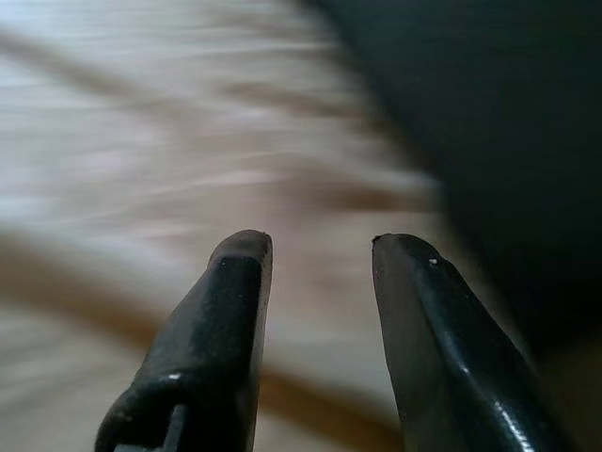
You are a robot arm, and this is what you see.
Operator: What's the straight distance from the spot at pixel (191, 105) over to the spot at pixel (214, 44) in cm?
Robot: Just about 7.8cm.
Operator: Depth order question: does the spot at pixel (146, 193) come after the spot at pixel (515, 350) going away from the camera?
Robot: yes
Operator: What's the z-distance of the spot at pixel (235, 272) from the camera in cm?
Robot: Its depth is about 6.9cm.
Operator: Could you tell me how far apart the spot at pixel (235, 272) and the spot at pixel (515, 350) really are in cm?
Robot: About 4.8cm.
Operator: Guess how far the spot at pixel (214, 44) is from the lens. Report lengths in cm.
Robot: Roughly 27.9cm.
